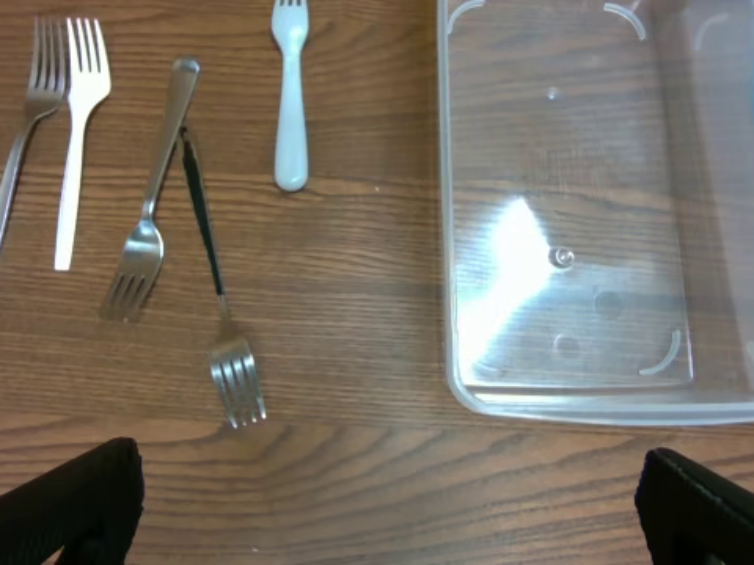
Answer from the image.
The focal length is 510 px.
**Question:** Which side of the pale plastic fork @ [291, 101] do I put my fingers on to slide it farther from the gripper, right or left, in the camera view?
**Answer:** right

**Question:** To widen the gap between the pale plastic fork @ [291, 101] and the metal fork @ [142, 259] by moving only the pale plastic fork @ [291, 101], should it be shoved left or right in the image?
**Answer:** right

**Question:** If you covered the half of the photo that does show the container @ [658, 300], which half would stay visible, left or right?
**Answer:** left

